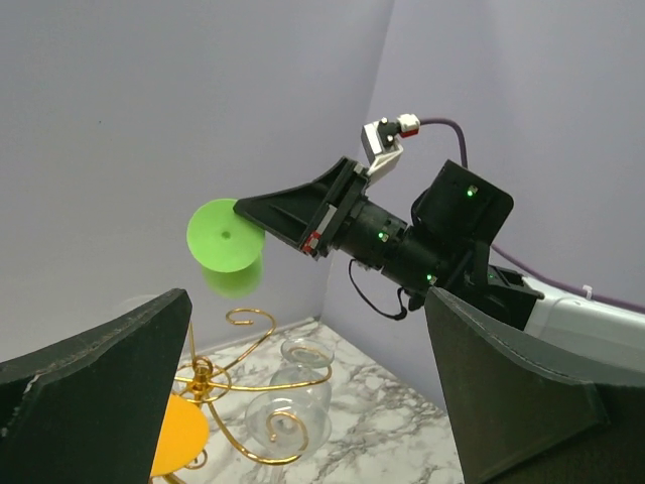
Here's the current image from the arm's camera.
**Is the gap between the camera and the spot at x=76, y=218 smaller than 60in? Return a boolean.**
true

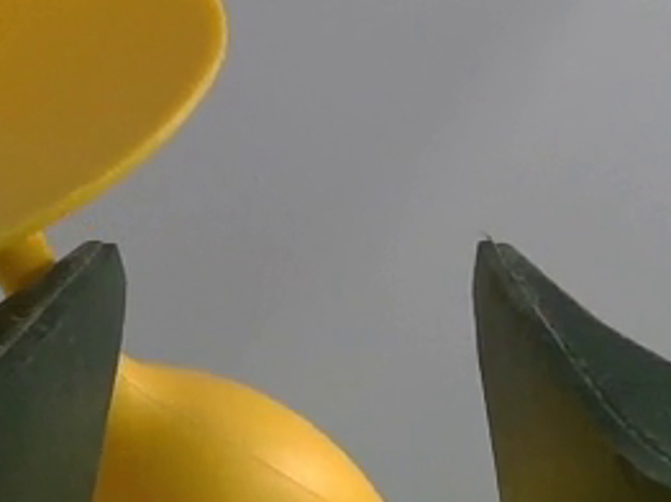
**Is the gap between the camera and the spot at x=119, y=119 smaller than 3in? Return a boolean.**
false

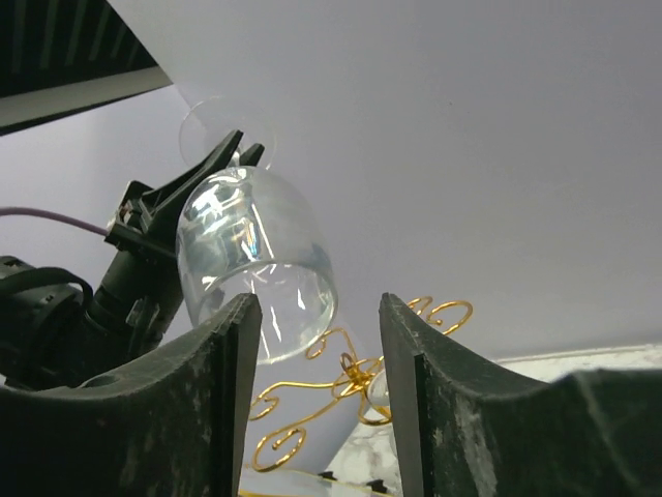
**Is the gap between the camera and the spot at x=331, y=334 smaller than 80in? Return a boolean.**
true

